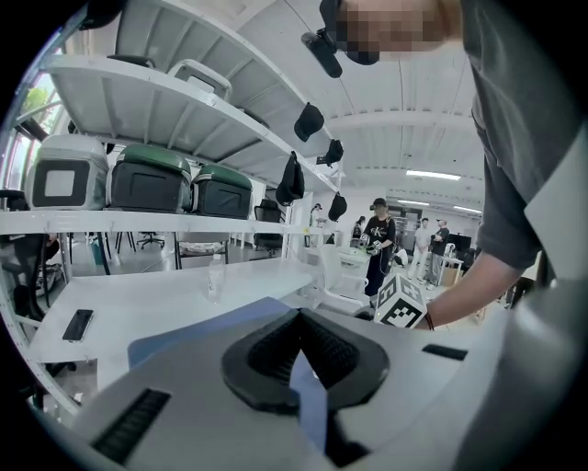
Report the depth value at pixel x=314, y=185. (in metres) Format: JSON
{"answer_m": 1.178}
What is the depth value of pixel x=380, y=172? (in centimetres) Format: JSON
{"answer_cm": 310.6}
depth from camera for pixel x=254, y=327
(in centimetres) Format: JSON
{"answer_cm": 7.6}
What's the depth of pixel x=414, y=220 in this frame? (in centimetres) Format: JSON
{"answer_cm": 423.6}
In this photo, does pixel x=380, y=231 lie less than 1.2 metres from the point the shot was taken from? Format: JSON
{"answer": false}
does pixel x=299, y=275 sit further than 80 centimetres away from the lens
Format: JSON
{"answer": true}
